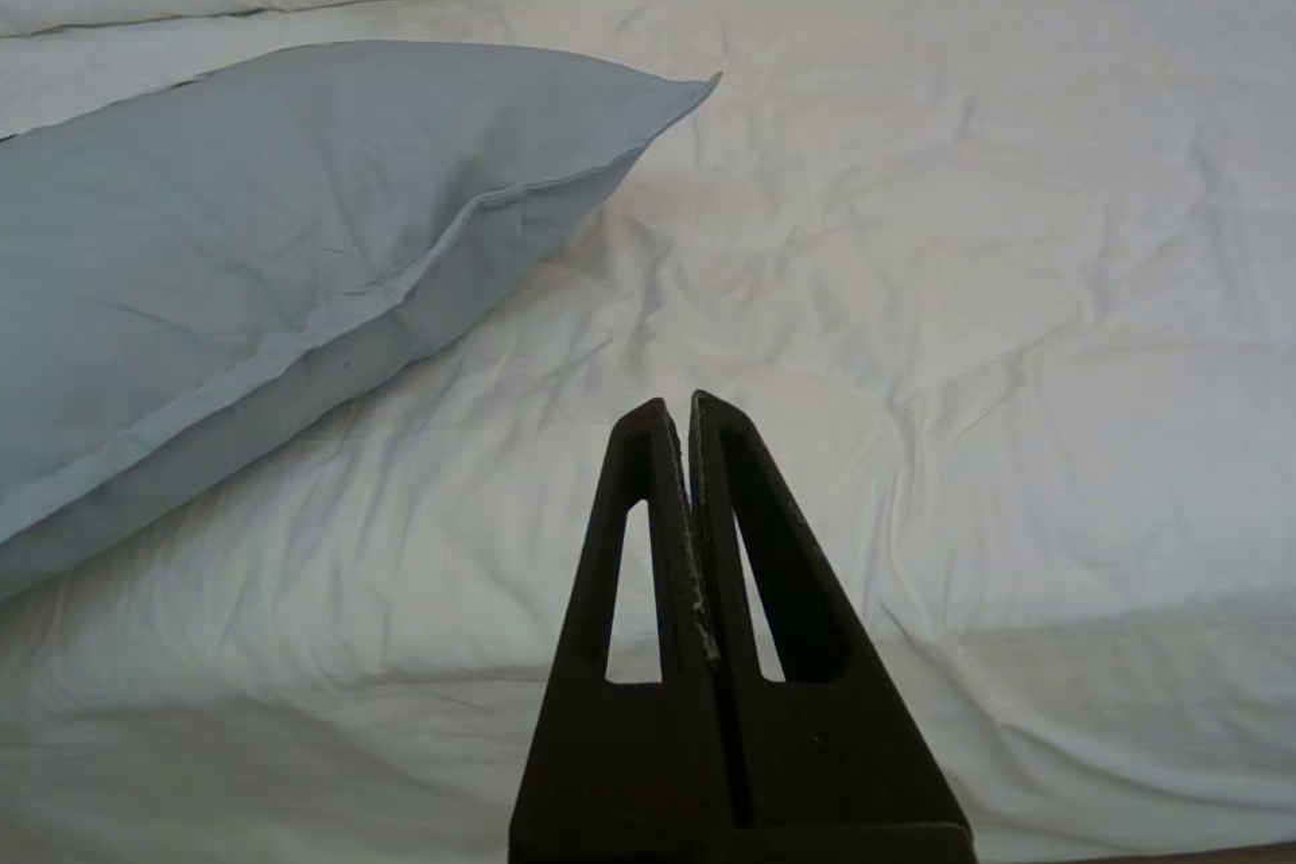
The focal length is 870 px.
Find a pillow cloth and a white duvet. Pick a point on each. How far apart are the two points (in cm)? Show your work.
Pillow cloth: pixel (58, 325), depth ≈ 35.1 cm
White duvet: pixel (1040, 237), depth ≈ 61.3 cm
Gap in the image plane ≈ 54.3 cm
Depth gap = 61.3 − 35.1 = 26.2 cm
Distance = √(gap in the image plane² + depth gap²) = √(54.3² + 26.2²) = 60.3 cm
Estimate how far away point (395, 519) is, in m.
0.455
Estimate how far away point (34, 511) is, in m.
0.334
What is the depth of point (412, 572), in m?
0.437
